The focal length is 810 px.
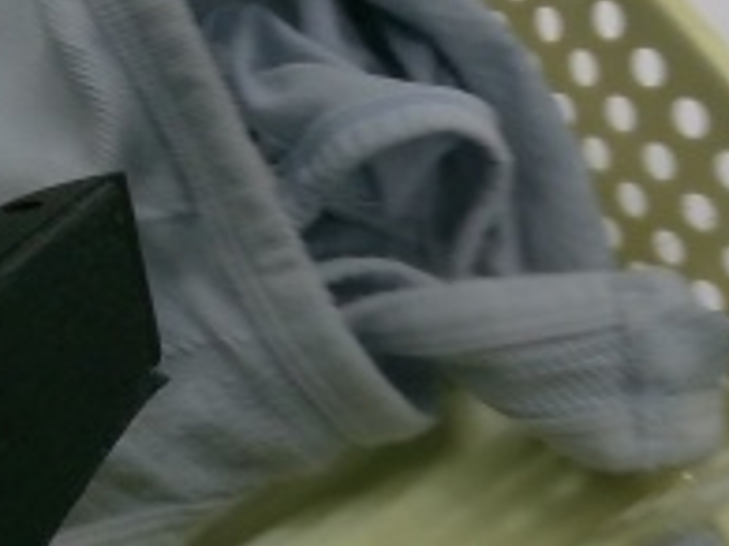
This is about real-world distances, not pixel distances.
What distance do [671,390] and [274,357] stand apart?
0.258ft

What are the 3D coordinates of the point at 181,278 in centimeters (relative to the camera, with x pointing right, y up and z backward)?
(-3.2, -0.1, -15.1)

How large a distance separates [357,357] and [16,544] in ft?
0.268

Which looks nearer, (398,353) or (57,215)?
(57,215)

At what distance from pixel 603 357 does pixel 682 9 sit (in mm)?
74

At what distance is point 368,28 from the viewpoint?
8.04 inches

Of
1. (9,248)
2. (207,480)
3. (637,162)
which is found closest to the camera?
(9,248)

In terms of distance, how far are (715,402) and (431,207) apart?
0.258 ft

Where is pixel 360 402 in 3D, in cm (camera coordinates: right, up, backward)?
(0.0, -2.4, -15.6)

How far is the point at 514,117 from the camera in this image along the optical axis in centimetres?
19.0

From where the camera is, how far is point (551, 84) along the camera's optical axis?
0.661ft

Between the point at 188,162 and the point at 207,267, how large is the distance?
19mm

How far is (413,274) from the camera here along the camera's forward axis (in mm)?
171

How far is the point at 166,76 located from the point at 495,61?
8.1 cm

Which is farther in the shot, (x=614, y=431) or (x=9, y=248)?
(x=614, y=431)

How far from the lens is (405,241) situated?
0.639ft

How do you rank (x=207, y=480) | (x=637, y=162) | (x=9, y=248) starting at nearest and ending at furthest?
(x=9, y=248)
(x=207, y=480)
(x=637, y=162)

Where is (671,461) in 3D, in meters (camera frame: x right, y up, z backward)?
(0.064, -0.039, -0.161)

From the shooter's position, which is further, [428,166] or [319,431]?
[428,166]

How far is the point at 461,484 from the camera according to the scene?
19.2cm

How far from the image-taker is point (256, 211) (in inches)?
5.70

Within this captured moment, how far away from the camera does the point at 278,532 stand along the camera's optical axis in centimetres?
18.5

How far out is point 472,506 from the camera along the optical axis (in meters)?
0.189
